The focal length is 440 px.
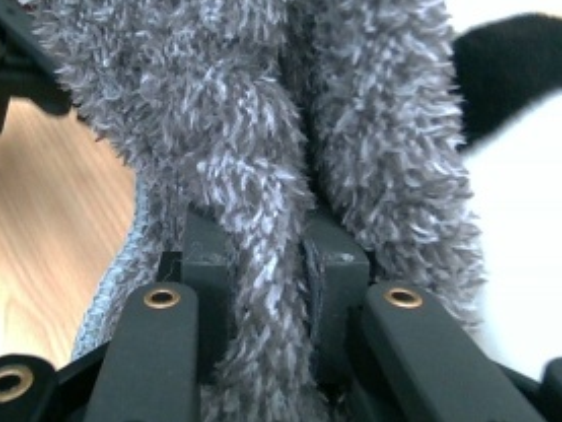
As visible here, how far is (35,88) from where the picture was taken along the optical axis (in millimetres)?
121

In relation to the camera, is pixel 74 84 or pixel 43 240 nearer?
pixel 74 84

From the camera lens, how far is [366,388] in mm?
74

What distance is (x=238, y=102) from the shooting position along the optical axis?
8.2 centimetres

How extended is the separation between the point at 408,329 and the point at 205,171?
0.044m

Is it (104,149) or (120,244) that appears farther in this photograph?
(104,149)

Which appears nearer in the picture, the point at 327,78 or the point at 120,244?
the point at 327,78

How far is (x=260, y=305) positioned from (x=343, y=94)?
0.042m

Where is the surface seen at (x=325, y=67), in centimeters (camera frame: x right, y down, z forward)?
(0.8, -2.8, 8.6)

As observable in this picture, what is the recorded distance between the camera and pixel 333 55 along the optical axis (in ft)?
0.278

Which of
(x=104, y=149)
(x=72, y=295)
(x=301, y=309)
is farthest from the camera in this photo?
(x=104, y=149)

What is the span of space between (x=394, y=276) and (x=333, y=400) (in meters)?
0.026

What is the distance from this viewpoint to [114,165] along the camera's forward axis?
0.233m

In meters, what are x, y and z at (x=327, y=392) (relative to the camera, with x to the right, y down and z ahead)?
(0.008, 0.033, 0.082)

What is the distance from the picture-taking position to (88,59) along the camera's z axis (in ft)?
0.270

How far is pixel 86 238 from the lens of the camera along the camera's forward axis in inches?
8.23

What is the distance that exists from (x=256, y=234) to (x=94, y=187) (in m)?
0.174

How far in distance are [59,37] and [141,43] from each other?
1.7cm

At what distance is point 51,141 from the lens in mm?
244

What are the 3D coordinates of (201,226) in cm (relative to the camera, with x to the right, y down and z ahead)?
(-1.5, 0.3, 8.4)

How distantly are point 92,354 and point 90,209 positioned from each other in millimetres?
168

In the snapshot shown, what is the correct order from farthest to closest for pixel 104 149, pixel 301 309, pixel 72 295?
pixel 104 149, pixel 72 295, pixel 301 309

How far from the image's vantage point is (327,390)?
0.082m
